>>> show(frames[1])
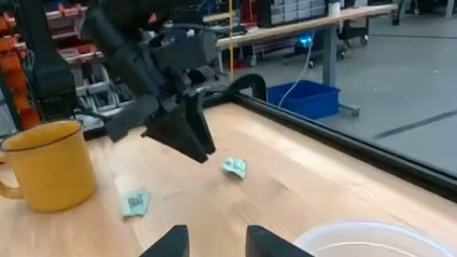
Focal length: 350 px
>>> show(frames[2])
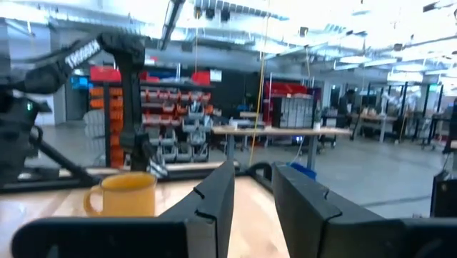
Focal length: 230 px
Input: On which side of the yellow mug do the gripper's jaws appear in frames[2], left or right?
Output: Right.
